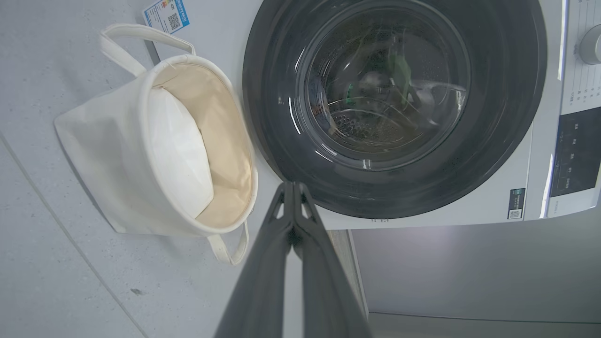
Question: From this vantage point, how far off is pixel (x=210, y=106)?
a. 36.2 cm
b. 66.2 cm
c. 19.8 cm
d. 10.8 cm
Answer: a. 36.2 cm

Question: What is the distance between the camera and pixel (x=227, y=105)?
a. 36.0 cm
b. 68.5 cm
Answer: a. 36.0 cm

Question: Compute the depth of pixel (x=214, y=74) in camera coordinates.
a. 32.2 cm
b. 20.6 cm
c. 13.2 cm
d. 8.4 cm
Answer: a. 32.2 cm

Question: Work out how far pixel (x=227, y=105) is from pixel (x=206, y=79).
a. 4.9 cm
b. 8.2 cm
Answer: a. 4.9 cm

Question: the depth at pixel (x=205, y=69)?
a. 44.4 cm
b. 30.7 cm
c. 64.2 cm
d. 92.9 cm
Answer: b. 30.7 cm

